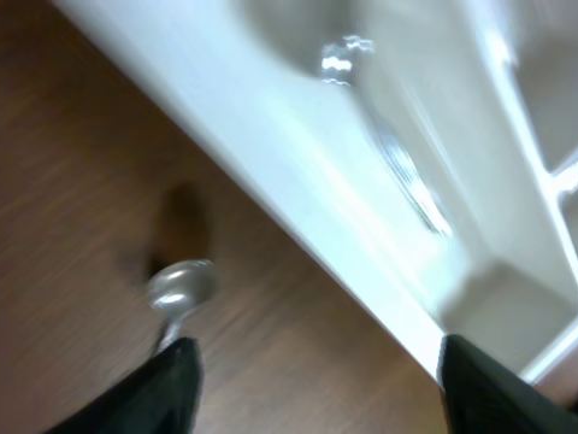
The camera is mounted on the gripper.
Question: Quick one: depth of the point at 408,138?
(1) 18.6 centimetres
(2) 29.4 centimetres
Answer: (1)

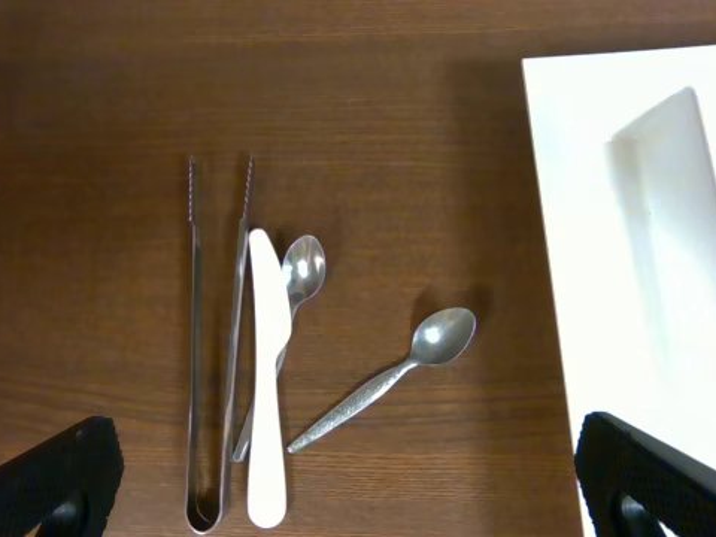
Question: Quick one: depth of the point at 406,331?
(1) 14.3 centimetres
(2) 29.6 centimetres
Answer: (2)

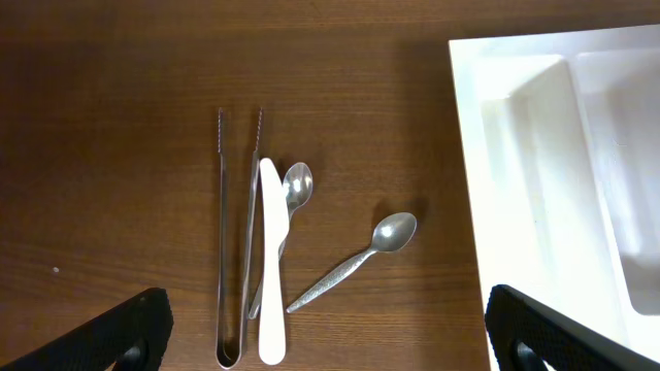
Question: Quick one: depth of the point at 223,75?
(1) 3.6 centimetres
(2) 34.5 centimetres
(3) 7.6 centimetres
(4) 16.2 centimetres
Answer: (2)

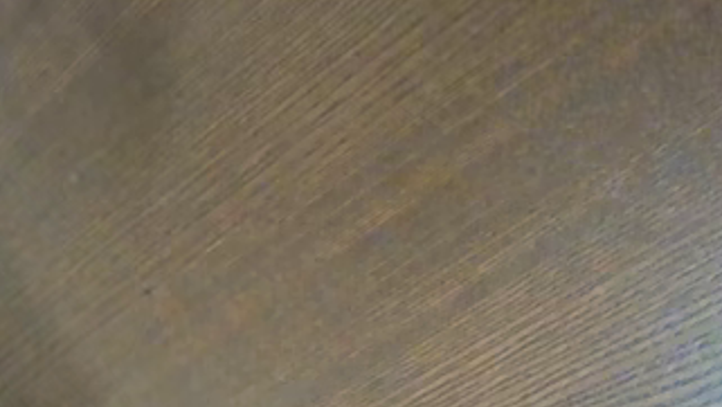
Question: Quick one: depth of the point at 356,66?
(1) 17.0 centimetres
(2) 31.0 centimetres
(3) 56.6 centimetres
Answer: (2)

